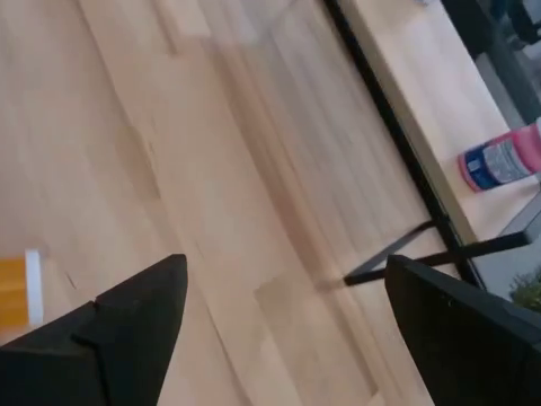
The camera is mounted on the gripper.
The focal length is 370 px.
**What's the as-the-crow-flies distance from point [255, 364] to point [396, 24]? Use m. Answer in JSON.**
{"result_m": 0.327}

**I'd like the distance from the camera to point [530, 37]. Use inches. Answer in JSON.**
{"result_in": 133.2}

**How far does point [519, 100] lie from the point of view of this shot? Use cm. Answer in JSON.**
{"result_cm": 218.5}

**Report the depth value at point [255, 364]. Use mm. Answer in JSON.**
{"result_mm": 302}

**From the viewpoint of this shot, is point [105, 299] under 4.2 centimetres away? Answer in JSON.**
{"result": false}

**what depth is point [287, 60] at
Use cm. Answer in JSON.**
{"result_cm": 47.4}

